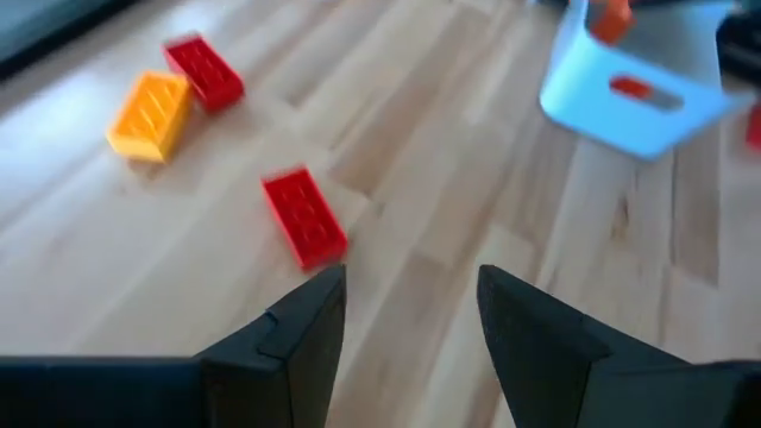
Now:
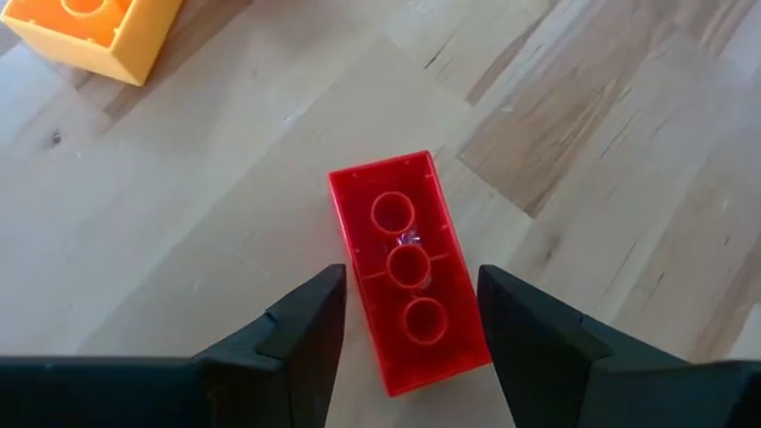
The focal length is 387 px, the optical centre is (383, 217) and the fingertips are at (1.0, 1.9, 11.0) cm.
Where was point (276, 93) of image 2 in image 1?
[232, 158]
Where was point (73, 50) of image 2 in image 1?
[136, 147]
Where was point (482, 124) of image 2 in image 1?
[338, 159]
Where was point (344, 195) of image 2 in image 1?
[271, 192]
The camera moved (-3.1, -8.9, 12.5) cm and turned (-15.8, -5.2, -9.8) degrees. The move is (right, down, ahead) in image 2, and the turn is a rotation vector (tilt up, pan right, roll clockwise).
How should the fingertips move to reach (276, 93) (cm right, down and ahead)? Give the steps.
In image 1: (232, 158)
Lens distortion: small
Without the rotation = (232, 158) rotated by (15.8, 5.2, 9.8) degrees = (282, 21)
Disparity in y = 21 - 93 = -72 px
Pixels from centre = 21 - 217 = -196 px
Depth = (focal length * move down - pixels from centre * move ahead) / disparity = (387 * (-8.9) - (-196) * 12.5) / (-72) = (-3444.3 - (-2450)) / (-72) = -994.3 / (-72) = 13.8 cm
Right of the camera = (x - centre x) * depth / focal length = (276 - 383) * 13.8 / 387 = -3.8 cm
Down from the camera = (y - centre y) * depth / focal length = (93 - 217) * 13.8 / 387 = -4.4 cm
From the fingertips = (right, down, depth) - fingertips = (-3.8, -4.4, 13.8) - (1.0, 1.9, 11.0) = (-4.8, -6.3, 2.8) cm
Between the fingers? no
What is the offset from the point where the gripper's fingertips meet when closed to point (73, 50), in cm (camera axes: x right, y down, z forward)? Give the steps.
In image 1: (136, 147)
Lens distortion: small
Without the rotation = (136, 147) rotated by (15.8, 5.2, 9.8) degrees = (185, -7)
Disparity in x = 185 - 73 = 112 px
Pixels from centre = 185 - 383 = -198 px
Depth = (focal length * move right - pixels from centre * move ahead) / disparity = (387 * (-3.1) - (-198) * 12.5) / 112 = (-1199.7 - (-2475)) / 112 = 1275.3 / 112 = 11.4 cm
Right of the camera: about -9.3 cm
Down from the camera: about -5.0 cm
From the fingertips = (right, down, depth) - fingertips = (-9.3, -5.0, 11.4) - (1.0, 1.9, 11.0) = (-10.3, -6.9, 0.4) cm
Between the fingers? no
